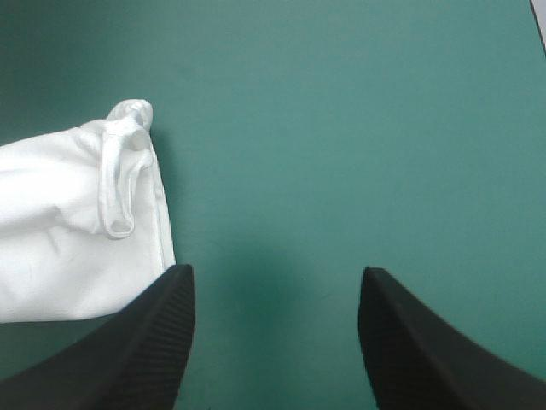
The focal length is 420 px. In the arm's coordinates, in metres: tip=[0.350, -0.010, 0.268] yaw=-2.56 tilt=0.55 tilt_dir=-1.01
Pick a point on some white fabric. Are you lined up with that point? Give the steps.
White fabric: pixel (86, 241)
Spot straight below the gripper: (269, 278)
Error right in the image ≈ -0.120 m
Error up in the image ≈ 0.023 m
Image right, in the arm's axes = (cos(yaw), sin(yaw)) = (cos(-2.56), sin(-2.56)) = (-0.836, -0.549)
Image up, in the arm's axes = (-sin(yaw), cos(yaw)) = (0.549, -0.836)
Move = error right · image right + error up · image up = -0.120 · (-0.836, -0.549) + 0.023 · (0.549, -0.836) = (0.113, 0.047) m
Target = tip + move = (0.350, -0.010) + (0.113, 0.047) = (0.463, 0.037) m
Length of the move = √(0.113² + 0.047²) = 0.122 m
Lined up (within 0.02 m)? 0.122 ≥ 0.02, so no
